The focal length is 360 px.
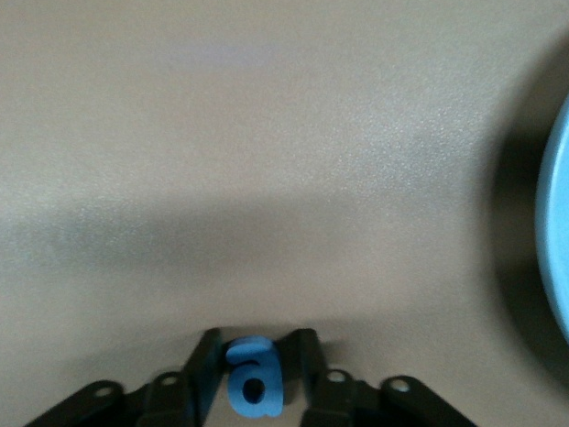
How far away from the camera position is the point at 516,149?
0.487ft

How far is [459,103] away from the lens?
0.485ft

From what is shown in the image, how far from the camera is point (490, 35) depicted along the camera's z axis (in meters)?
0.146

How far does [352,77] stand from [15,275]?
0.170m

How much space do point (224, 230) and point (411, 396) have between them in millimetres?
93

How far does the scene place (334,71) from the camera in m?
0.148

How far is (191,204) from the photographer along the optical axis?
152 millimetres

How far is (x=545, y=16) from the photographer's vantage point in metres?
0.145

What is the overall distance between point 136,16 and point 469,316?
0.191 metres

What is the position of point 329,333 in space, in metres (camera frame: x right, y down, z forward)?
(0.020, 0.052, 0.154)

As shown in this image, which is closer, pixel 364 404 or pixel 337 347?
pixel 364 404

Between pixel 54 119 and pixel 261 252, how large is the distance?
105 millimetres

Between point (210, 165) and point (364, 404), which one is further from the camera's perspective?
point (210, 165)

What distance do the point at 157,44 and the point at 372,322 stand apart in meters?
0.150

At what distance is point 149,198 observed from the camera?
0.152 m

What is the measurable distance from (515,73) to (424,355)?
125 mm

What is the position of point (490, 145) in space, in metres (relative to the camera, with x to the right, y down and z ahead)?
(0.087, -0.029, 0.148)

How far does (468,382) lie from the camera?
15.4cm

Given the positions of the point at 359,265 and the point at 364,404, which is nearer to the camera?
the point at 364,404

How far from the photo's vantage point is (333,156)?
0.150m

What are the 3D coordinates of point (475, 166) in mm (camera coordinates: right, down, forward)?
(81, -20, 149)
